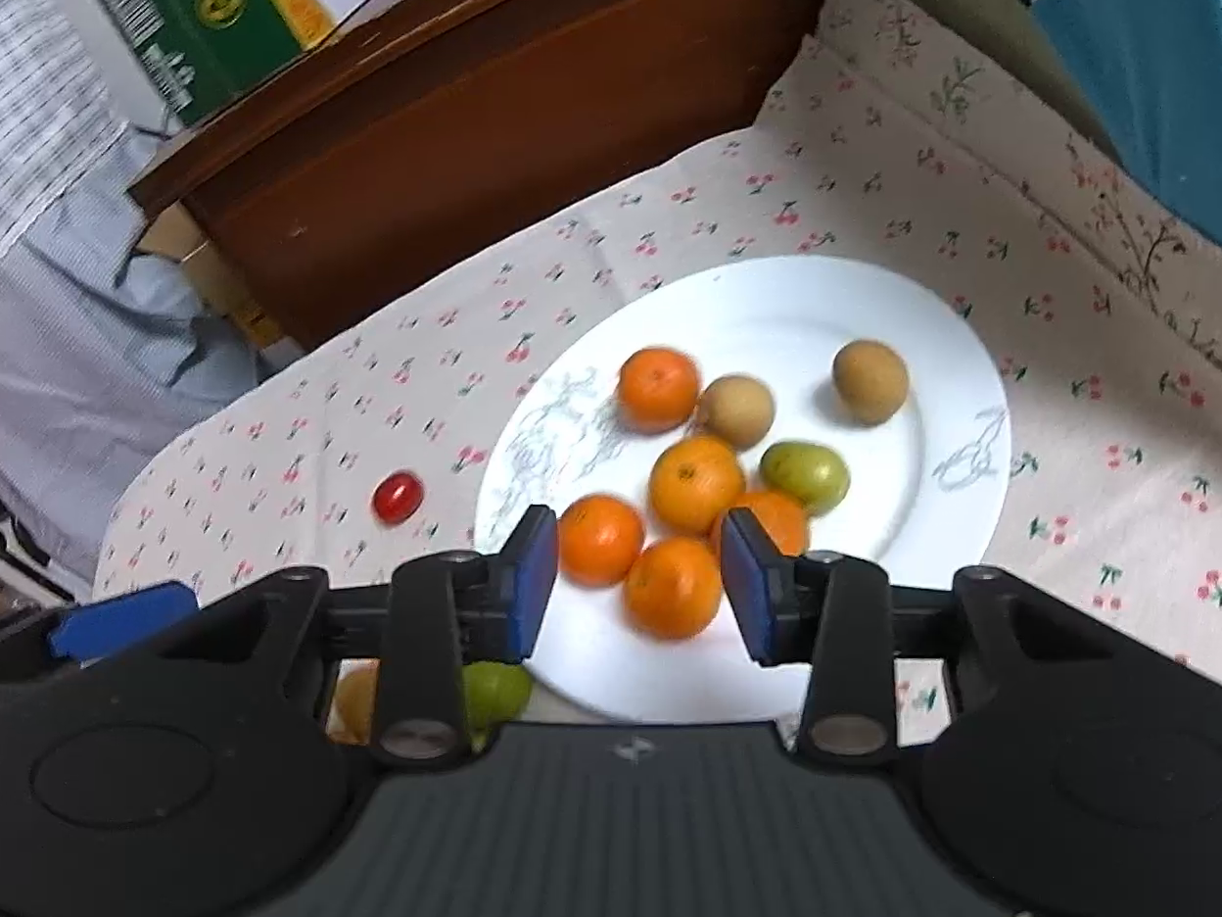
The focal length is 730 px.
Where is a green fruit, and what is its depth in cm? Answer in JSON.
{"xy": [802, 469], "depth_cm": 23.1}
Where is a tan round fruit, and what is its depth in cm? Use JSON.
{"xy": [868, 371], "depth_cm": 24.3}
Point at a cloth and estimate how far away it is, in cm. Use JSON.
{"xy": [84, 354], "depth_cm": 55.6}
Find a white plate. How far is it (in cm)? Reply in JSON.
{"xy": [927, 473], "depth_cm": 22.7}
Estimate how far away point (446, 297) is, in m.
0.44
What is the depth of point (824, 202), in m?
0.36
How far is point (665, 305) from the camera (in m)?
0.34
